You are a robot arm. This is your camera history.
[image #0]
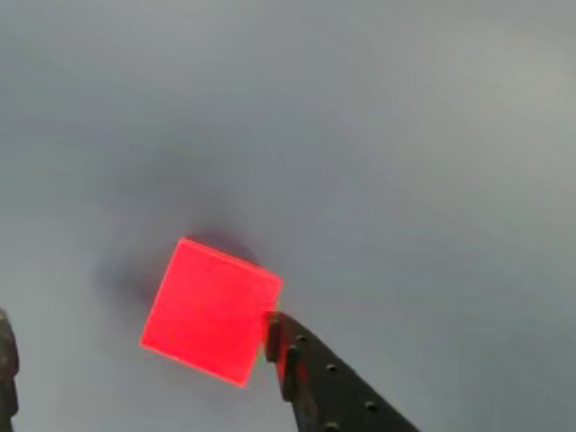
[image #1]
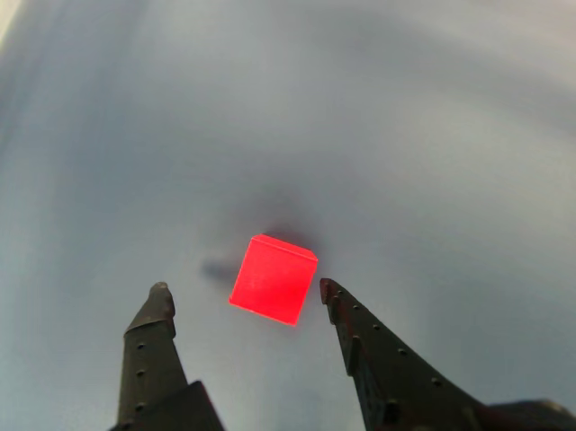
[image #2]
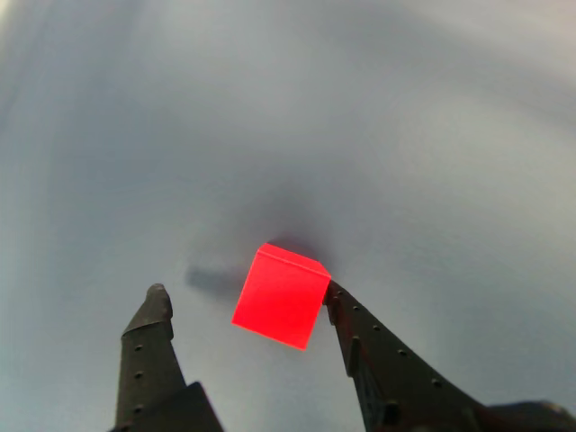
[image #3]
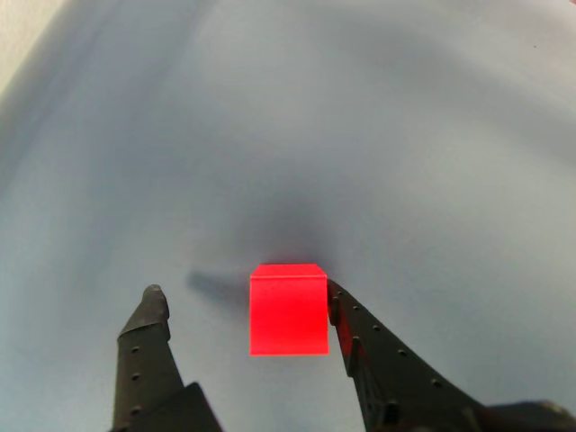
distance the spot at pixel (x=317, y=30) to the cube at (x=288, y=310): 16.1 cm
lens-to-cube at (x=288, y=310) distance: 10.4 cm
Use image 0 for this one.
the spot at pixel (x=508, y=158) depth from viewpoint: 17.6 cm
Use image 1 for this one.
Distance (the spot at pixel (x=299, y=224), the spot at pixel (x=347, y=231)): 3.5 cm
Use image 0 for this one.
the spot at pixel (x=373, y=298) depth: 16.2 cm
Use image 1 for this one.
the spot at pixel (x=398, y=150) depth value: 16.0 cm
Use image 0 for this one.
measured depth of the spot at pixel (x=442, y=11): 17.2 cm
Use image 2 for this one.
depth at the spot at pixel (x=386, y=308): 14.3 cm
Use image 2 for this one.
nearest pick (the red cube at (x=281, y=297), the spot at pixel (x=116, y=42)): the red cube at (x=281, y=297)
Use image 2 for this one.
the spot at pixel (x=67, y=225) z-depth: 13.0 cm
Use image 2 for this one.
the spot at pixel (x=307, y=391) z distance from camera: 13.9 cm
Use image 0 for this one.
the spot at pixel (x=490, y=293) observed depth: 17.1 cm
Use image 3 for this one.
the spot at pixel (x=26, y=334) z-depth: 12.5 cm
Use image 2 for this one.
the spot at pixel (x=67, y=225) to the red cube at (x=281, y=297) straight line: 13.3 cm
